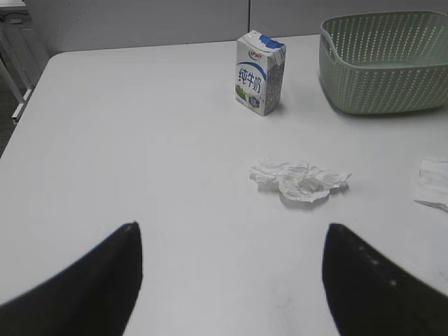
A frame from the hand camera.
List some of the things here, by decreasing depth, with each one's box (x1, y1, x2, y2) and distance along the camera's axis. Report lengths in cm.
- green plastic basket: [320, 11, 448, 115], 61.2 cm
- milk carton: [235, 30, 286, 116], 48.2 cm
- crumpled white tissue: [414, 158, 448, 211], 43.1 cm
- crumpled white tissue: [249, 159, 351, 202], 42.4 cm

